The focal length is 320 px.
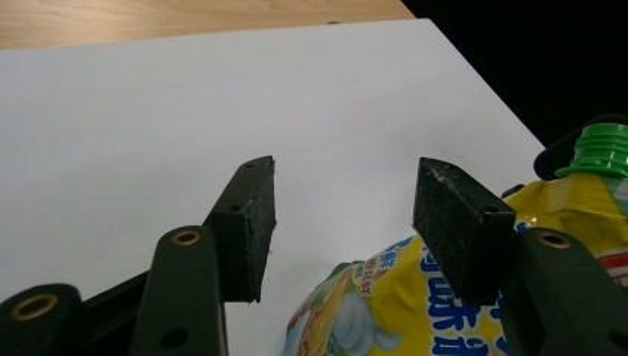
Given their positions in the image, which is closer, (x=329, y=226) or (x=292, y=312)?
(x=292, y=312)

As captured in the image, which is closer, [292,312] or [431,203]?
[431,203]

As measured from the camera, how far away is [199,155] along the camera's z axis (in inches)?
9.72

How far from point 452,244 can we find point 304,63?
0.322 m

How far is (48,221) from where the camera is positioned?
0.597 feet

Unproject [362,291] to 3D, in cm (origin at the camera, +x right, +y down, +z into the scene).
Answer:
(2.4, 5.6, 15.8)

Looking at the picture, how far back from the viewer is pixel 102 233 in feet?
0.628

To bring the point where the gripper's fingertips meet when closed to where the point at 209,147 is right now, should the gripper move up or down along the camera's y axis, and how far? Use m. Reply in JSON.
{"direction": "up", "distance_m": 0.026}

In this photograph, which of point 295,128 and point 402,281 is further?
point 295,128

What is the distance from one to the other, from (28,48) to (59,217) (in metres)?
0.156

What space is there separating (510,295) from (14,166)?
9.91 inches

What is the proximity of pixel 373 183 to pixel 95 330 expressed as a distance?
0.911 ft

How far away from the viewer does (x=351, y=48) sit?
0.425 metres

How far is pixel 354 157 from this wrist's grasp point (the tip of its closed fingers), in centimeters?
21.6

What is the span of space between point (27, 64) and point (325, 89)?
0.827 ft

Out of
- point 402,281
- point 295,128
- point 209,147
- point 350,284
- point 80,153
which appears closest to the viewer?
point 402,281

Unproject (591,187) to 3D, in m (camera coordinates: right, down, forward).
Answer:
(0.090, 0.003, 0.103)

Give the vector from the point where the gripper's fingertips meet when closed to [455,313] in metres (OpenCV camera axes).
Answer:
(0.047, 0.052, 0.017)

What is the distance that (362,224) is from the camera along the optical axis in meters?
0.286

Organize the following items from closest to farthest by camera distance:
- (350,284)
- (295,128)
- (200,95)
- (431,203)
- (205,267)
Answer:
(205,267)
(431,203)
(350,284)
(200,95)
(295,128)

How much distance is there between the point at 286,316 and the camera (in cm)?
21.7

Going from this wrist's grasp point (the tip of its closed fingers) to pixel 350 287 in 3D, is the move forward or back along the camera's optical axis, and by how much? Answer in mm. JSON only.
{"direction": "forward", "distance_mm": 57}

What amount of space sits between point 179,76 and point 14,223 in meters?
0.159

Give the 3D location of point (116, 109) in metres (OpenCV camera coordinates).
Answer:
(-0.146, -0.051, 0.236)

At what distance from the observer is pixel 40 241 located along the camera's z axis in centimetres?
17.6

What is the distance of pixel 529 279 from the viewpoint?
6.1 cm

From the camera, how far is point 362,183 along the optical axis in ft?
1.022
